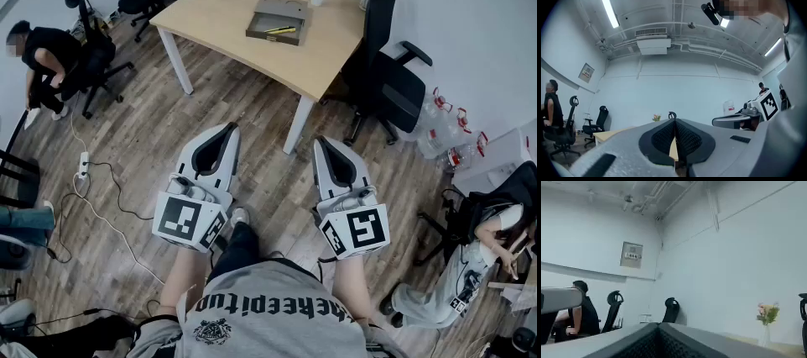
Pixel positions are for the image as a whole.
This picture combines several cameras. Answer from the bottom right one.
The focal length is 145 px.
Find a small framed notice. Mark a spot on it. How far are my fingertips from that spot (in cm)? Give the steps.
Where the fingertips would meet: pixel (651, 322), depth ~ 10.7 cm
Small framed notice: pixel (633, 254), depth ~ 317.8 cm
Forward = object depth - fingertip depth = 317.8 - 10.7 = 307.1 cm
Right of the fingertips ~ -59.1 cm
Down from the fingertips ~ -3.4 cm
Total distance = sqrt(forward**2 + right**2 + down**2) = sqrt(307.1**2 + (-59.1)**2 + (-3.4)**2) = 312.8 cm
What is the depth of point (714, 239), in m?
1.910
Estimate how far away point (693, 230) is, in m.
2.386
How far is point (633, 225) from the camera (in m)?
3.304
